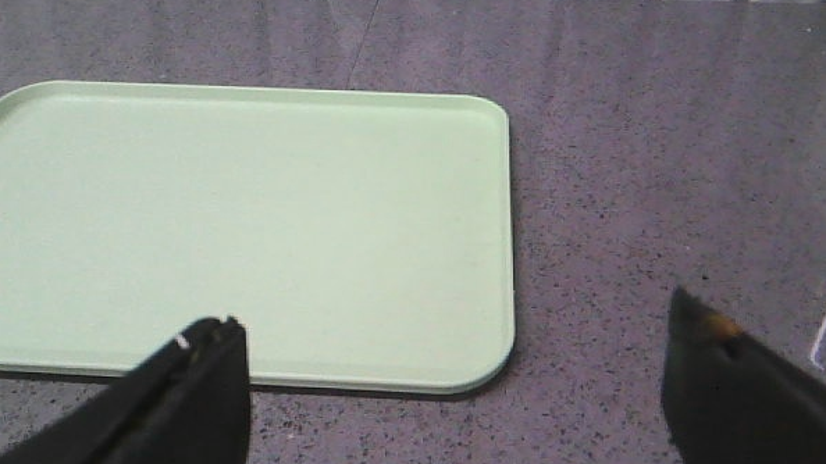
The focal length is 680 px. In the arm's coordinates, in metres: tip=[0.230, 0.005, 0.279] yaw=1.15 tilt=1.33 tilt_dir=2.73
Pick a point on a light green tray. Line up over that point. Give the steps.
Light green tray: at (335, 218)
Where the gripper would land: below the picture
Error right in the picture ≈ -0.073 m
Error up in the picture ≈ 0.250 m
Picture right, in the arm's axes = (cos(yaw), sin(yaw)) = (cos(1.15), sin(1.15)) = (0.408, 0.913)
Picture up, in the arm's axes = (-sin(yaw), cos(yaw)) = (-0.913, 0.408)
Move = error right × picture right + error up × picture up = -0.073 × (0.408, 0.913) + 0.250 × (-0.913, 0.408) = (-0.258, 0.035) m
Target = tip + move = (0.230, 0.005) + (-0.258, 0.035) = (-0.028, 0.040) m
Distance to move = √((-0.258)² + 0.035²) = 0.260 m
Lined up to begin with (within 0.02 m)? 0.260 ≥ 0.02, so no
